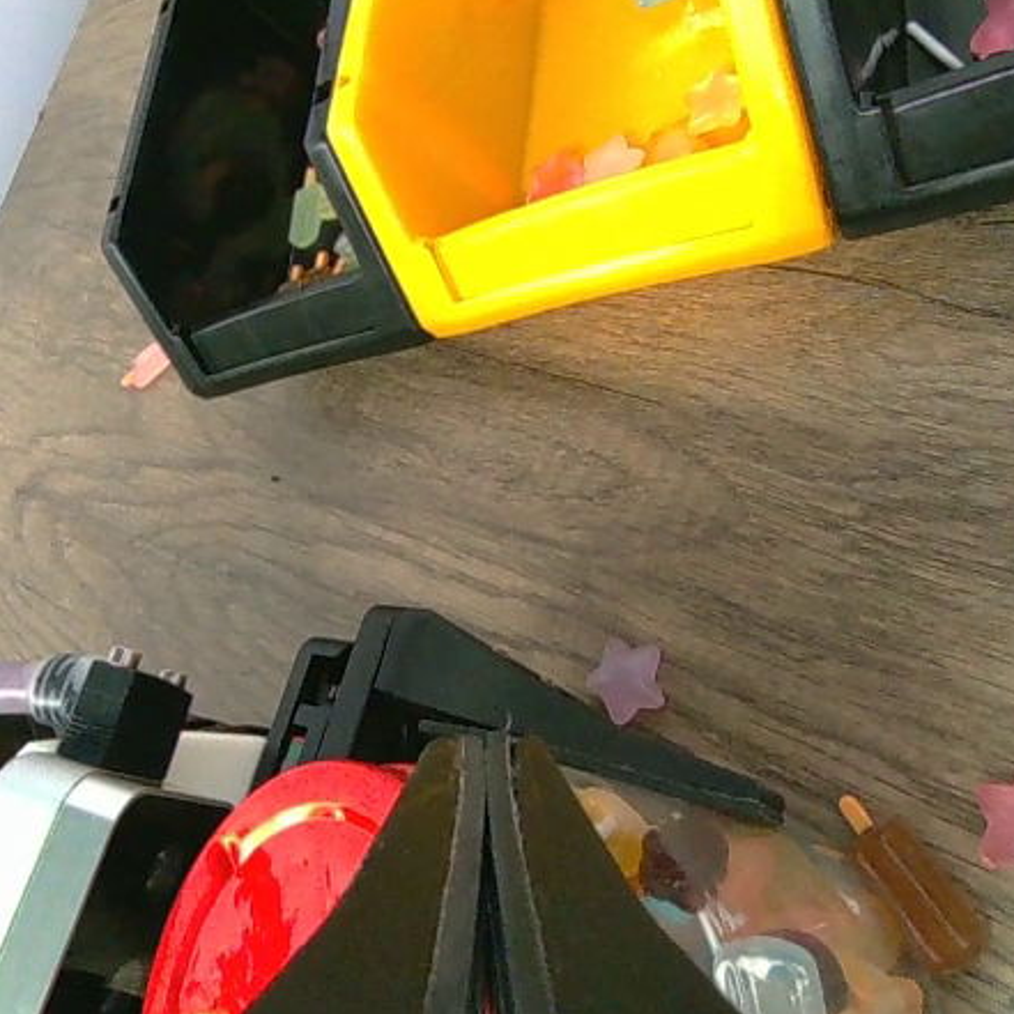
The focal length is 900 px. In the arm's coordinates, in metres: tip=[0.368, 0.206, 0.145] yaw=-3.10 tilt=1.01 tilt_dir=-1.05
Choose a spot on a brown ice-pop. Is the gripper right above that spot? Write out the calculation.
Brown ice-pop: at (946, 932)
Going straight down, the gripper lands at: (844, 823)
Gap right in the image ≈ 0.017 m
Gap up in the image ≈ -0.020 m
Image right, in the arm's axes = (cos(yaw), sin(yaw)) = (cos(-3.10), sin(-3.10)) = (-0.999, -0.042)
Image up, in the arm's axes = (-sin(yaw), cos(yaw)) = (0.042, -0.999)
Move = gap right × image right + gap up × image up = 0.017 × (-0.999, -0.042) + (-0.020) × (0.042, -0.999) = (-0.018, 0.019) m
Target = tip + move = (0.368, 0.206) + (-0.018, 0.019) = (0.350, 0.225) m
Distance to move = √((-0.018)² + 0.019²) = 0.026 m
Lined up (within 0.02 m)? 0.026 ≥ 0.02, so no
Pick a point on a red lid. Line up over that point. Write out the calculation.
Red lid: at (286, 851)
Going straight down, the gripper lands at: (844, 823)
Gap right in the image ≈ -0.032 m
Gap up in the image ≈ -0.007 m
Image right, in the arm's axes = (cos(yaw), sin(yaw)) = (cos(-3.10), sin(-3.10)) = (-0.999, -0.042)
Image up, in the arm's axes = (-sin(yaw), cos(yaw)) = (0.042, -0.999)
Move = gap right × image right + gap up × image up = -0.032 × (-0.999, -0.042) + (-0.007) × (0.042, -0.999) = (0.032, 0.008) m
Target = tip + move = (0.368, 0.206) + (0.032, 0.008) = (0.400, 0.214) m
Distance to move = √(0.032² + 0.008²) = 0.033 m
Lined up already (within 0.02 m)? 0.033 ≥ 0.02, so no
